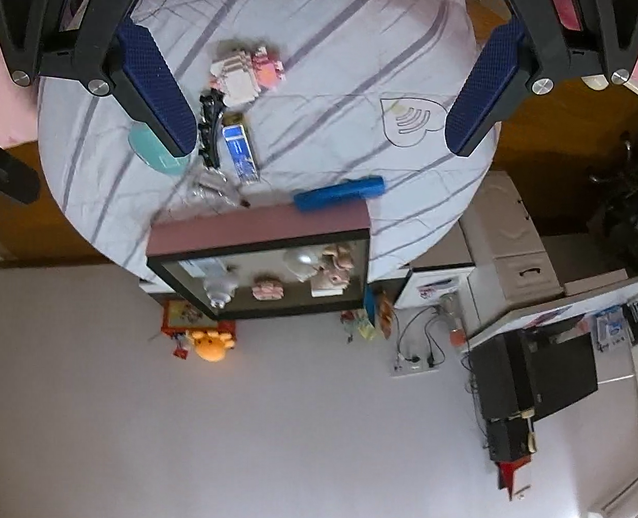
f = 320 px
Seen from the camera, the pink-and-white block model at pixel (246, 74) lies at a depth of 6.6 inches.
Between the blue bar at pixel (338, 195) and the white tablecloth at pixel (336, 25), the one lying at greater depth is the blue bar.
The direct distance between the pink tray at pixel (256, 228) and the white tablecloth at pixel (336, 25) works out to 7.9 inches.
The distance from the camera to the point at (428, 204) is 12.9 inches.
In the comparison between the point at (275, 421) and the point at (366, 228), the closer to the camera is the point at (366, 228).
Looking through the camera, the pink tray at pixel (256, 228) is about 12.1 inches away.
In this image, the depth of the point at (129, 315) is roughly 51.1 inches.
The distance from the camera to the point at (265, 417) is 44.0 inches.
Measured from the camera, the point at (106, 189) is 10.3 inches away.
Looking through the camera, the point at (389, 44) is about 6.7 inches away.
